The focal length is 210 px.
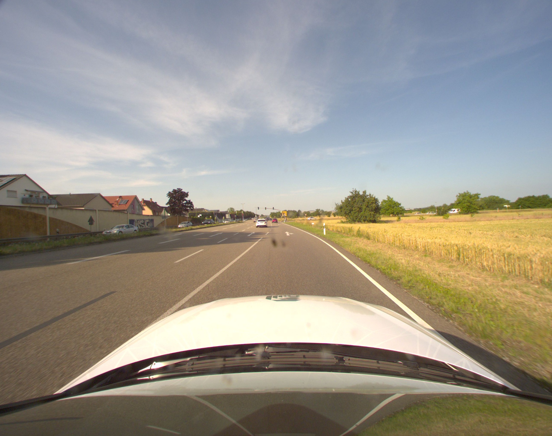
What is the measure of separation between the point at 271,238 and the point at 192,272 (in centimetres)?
975

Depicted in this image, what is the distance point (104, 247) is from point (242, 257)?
28.8 ft

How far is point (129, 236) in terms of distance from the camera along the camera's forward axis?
1650 centimetres

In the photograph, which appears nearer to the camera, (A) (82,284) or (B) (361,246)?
(A) (82,284)

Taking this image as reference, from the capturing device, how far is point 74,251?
10020 millimetres

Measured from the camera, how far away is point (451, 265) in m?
6.40

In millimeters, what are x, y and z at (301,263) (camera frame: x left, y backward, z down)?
(-728, -6961, 1554)

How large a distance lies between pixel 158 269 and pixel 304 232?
1644 cm

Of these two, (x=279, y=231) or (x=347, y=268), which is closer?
(x=347, y=268)

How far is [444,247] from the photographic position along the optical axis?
786 centimetres

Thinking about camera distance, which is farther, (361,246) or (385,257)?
(361,246)

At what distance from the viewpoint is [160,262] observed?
723cm

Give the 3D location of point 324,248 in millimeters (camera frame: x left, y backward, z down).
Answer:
(-2154, -10011, 1542)

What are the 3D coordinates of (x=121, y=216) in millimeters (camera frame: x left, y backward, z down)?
(24481, -32029, -45)

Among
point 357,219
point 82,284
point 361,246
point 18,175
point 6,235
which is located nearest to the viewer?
point 82,284

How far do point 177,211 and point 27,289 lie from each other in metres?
63.7

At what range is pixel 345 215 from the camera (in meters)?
33.4

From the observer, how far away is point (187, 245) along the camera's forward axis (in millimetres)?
11895

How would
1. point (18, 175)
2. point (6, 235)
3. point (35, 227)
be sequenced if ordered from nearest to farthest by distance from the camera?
point (6, 235) < point (35, 227) < point (18, 175)

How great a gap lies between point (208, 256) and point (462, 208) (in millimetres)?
96060

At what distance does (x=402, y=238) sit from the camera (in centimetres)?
1077

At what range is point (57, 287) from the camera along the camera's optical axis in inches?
185

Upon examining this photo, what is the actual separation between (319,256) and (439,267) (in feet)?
12.3
